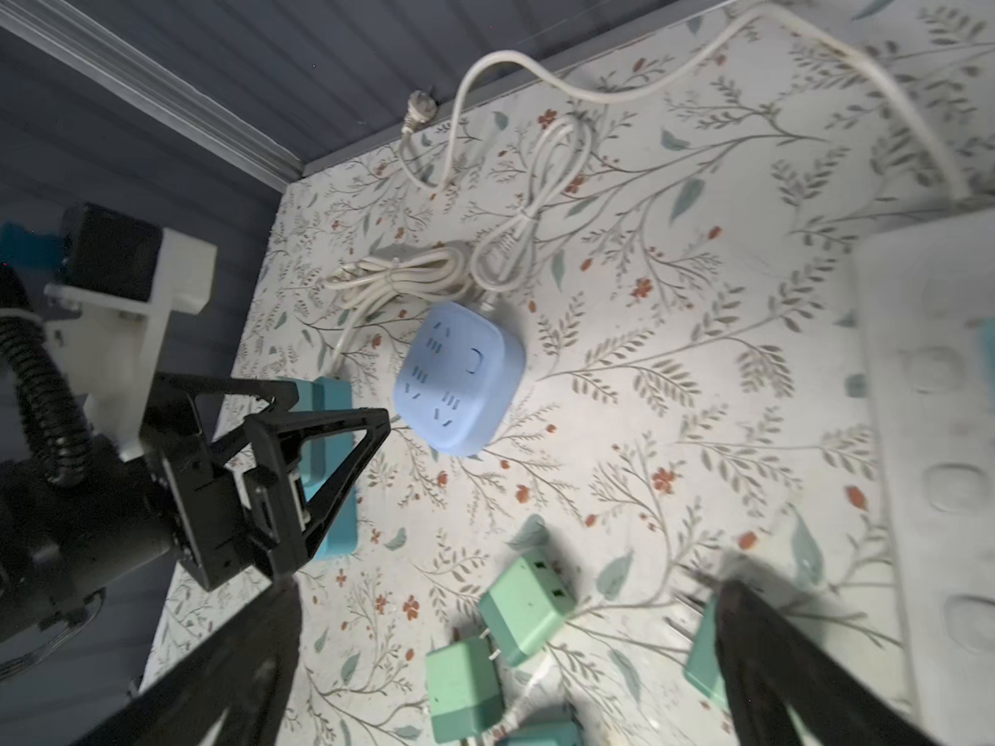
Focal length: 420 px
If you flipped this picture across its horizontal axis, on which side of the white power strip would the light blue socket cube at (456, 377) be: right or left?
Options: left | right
left
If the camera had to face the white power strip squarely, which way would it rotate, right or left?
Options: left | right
right
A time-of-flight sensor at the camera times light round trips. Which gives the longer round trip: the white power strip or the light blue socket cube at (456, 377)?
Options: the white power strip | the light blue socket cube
the light blue socket cube
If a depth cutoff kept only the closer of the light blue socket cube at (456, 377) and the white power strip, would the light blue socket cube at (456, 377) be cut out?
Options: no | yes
yes
